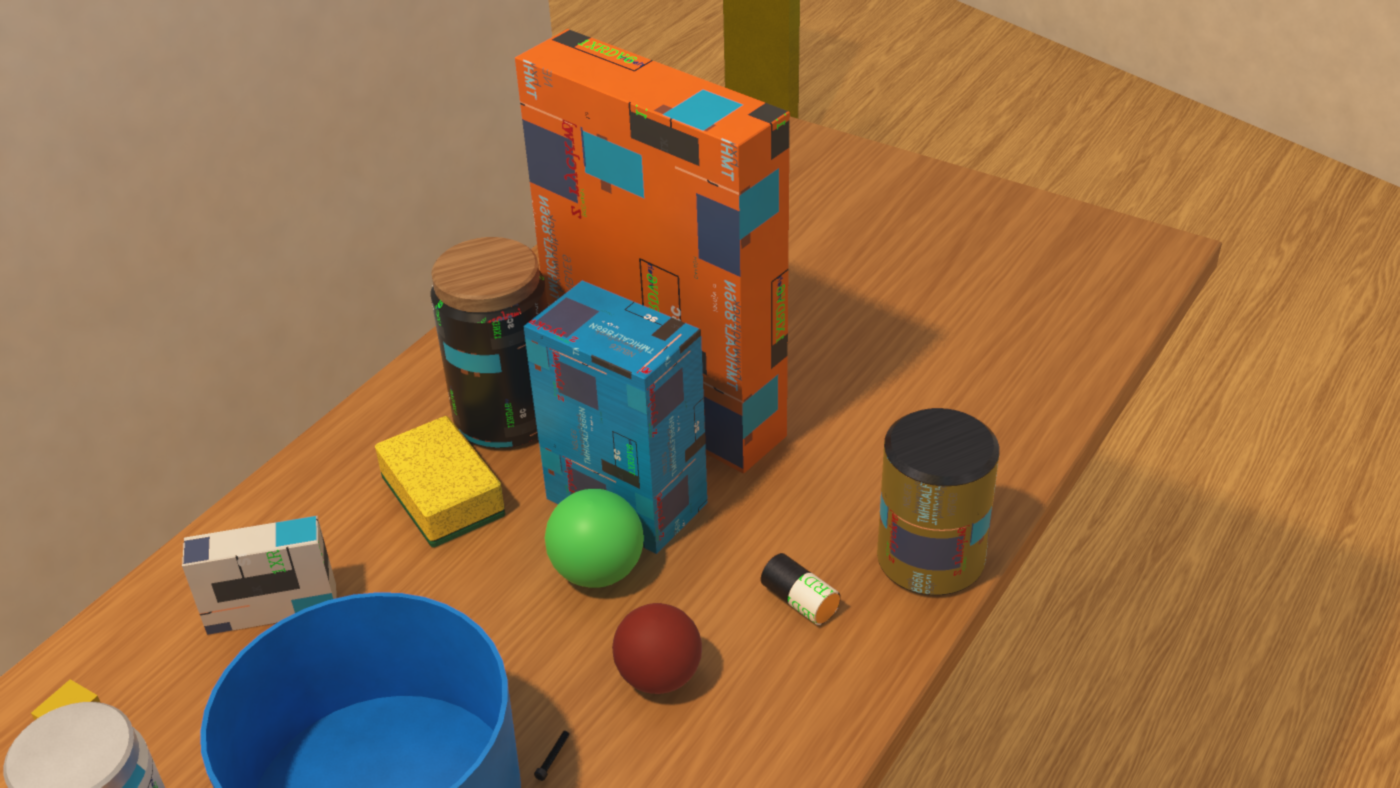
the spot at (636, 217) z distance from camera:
1044 millimeters
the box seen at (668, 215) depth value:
1020 millimeters
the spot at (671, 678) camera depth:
937 millimeters
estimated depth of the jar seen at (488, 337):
1075 millimeters
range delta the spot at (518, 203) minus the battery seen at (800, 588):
705 millimeters
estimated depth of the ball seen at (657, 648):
931 millimeters
